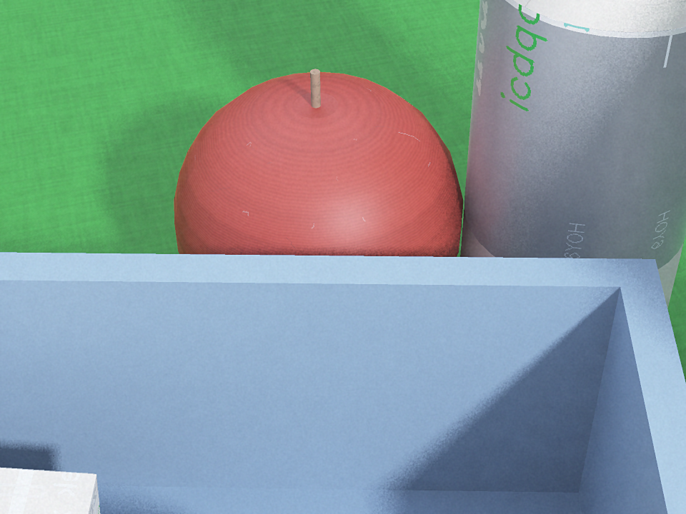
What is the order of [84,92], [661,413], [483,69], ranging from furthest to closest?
1. [84,92]
2. [483,69]
3. [661,413]

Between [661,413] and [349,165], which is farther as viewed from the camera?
[349,165]

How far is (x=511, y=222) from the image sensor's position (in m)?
0.308

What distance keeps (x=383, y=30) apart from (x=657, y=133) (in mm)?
212

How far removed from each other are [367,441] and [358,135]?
0.076 metres

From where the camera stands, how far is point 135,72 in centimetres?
45.6

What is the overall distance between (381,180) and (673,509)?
11.8cm

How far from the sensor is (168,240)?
15.19 inches

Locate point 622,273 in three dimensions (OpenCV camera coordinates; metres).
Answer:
(0.060, 0.004, 0.263)

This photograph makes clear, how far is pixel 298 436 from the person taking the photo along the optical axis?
0.297 m

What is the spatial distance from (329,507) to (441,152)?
0.096 meters

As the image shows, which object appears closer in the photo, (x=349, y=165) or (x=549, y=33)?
(x=549, y=33)

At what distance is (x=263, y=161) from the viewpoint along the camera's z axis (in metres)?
0.305

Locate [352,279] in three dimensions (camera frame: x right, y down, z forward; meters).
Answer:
(0.002, 0.005, 0.263)

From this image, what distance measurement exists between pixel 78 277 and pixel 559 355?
0.353 ft

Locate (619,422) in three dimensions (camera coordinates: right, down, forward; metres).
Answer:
(0.059, 0.035, 0.260)

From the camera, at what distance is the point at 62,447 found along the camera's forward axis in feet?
0.989

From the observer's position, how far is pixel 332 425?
0.963 feet

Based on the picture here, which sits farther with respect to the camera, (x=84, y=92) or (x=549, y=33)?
(x=84, y=92)

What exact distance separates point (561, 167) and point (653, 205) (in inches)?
1.05

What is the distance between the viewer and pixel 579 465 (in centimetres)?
30.2

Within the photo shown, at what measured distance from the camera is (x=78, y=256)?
0.881ft

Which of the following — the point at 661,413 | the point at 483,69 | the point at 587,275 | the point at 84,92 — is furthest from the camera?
the point at 84,92
